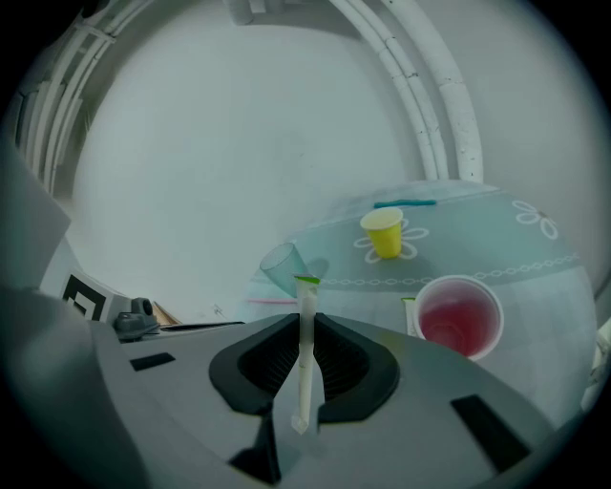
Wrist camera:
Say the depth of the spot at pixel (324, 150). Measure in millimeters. 653 mm.
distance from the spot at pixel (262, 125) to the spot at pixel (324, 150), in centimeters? 33.8 cm.
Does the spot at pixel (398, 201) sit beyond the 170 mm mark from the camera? Yes.
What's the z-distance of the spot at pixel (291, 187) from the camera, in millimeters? 727 mm.
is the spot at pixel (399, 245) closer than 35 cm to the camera Yes.
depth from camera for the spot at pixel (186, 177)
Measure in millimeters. 652 mm.
